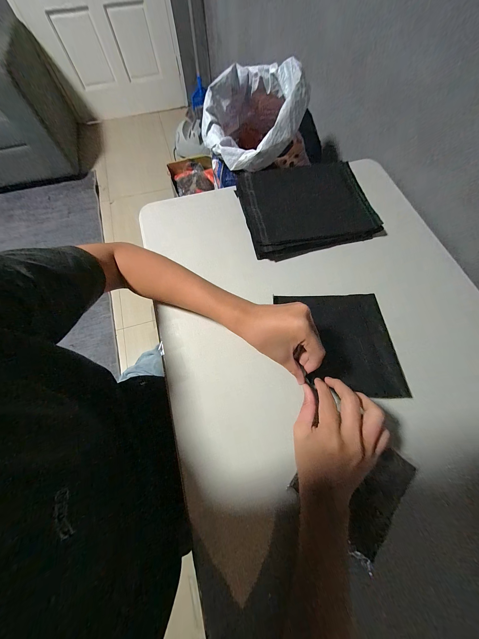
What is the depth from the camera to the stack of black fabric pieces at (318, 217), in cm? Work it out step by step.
Edges: (246, 223), (364, 193)
Real size across the view ~ 26.1 cm
Size in pixels = sqrt((364 - 246)**2 + (223 - 193)**2) = 122 px
Focal length ~ 210 px
Distance from the camera = focal length * real size / size in pixels = 210 * 26.1 / 122 = 44.9 cm
